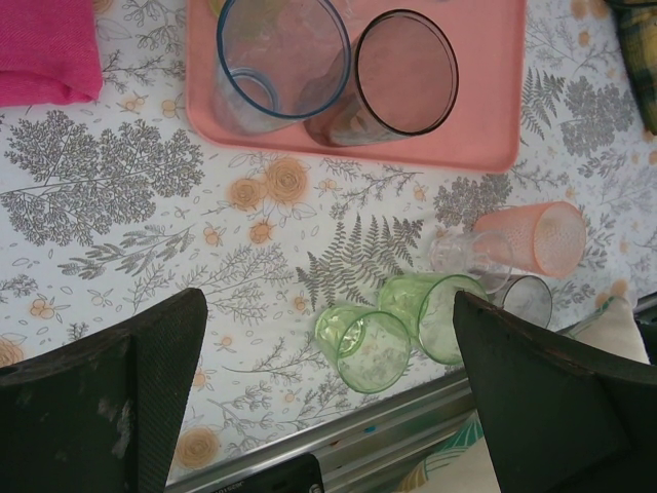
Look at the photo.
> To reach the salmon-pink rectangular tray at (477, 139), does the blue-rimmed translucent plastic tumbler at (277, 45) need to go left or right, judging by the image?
right
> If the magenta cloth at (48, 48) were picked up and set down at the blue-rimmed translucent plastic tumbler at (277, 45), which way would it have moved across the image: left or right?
right
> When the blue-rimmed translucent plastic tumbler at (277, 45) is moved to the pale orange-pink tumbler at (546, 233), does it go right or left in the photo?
right
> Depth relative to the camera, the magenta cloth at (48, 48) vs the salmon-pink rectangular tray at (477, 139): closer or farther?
closer
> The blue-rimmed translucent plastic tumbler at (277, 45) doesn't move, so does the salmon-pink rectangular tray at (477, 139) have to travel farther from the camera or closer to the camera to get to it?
closer
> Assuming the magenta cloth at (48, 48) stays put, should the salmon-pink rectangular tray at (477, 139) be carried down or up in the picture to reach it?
up
